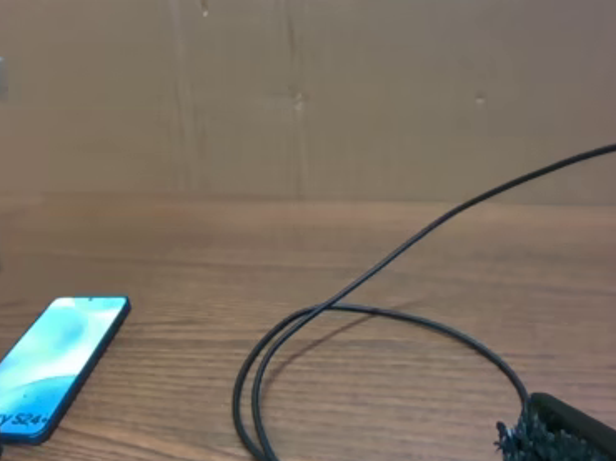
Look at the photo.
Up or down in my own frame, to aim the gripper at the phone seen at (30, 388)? down
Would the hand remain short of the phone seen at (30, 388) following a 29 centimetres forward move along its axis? no
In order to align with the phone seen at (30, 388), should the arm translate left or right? left
